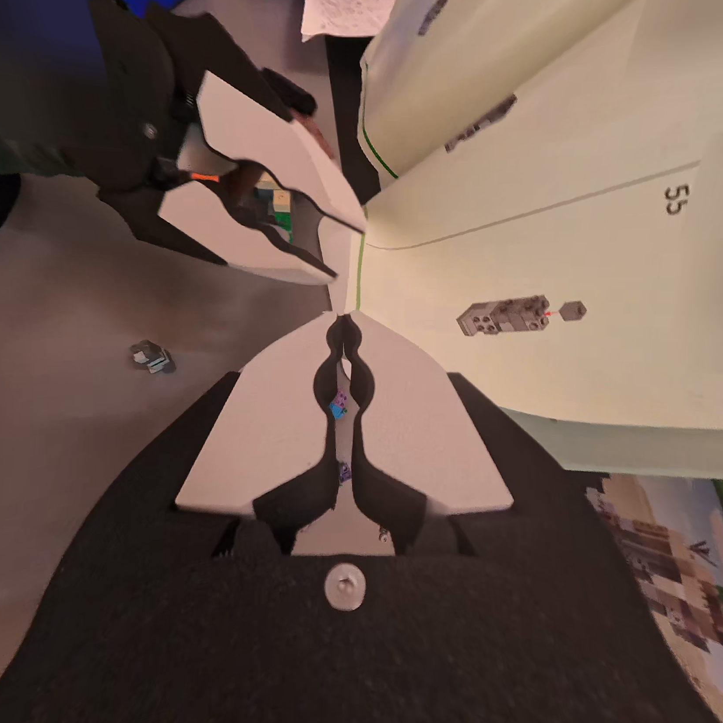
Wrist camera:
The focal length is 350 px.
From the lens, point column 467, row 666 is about 4.6 centimetres away.
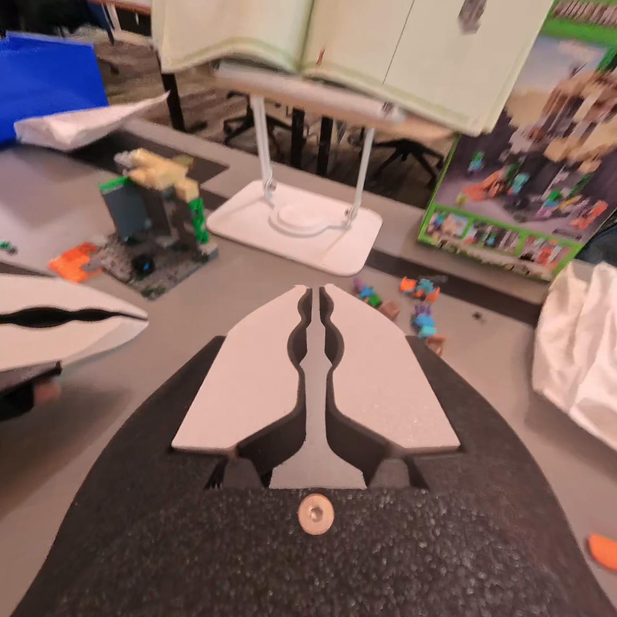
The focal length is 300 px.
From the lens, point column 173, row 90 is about 211.0 centimetres away.
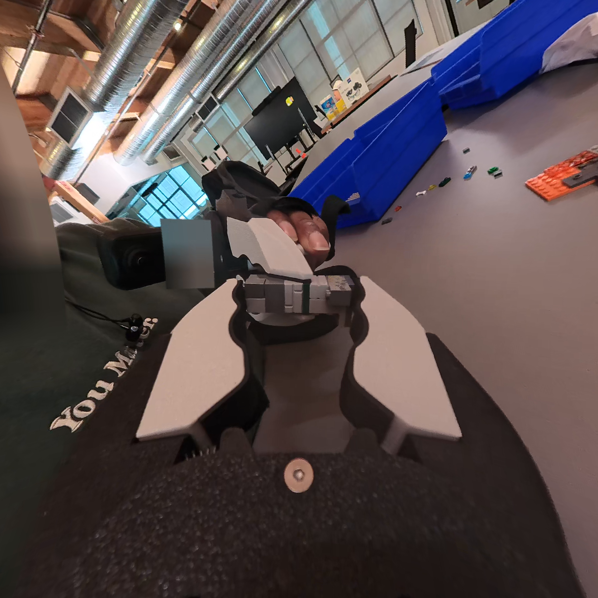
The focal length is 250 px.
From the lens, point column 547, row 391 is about 14.1 centimetres away.
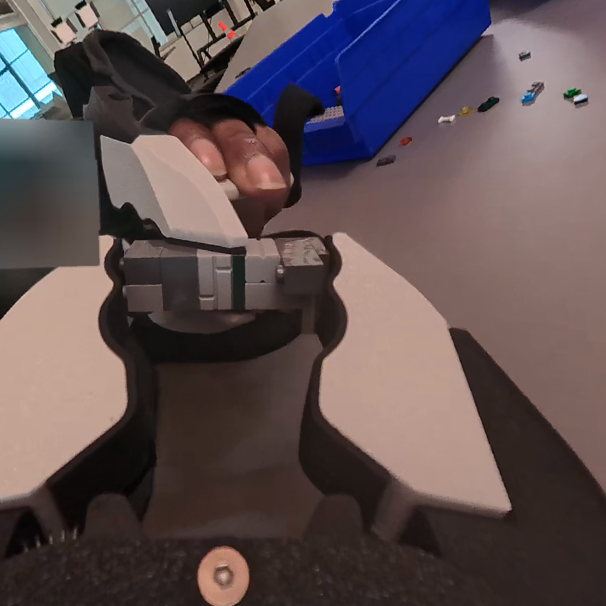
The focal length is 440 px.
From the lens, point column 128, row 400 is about 7.2 centimetres away.
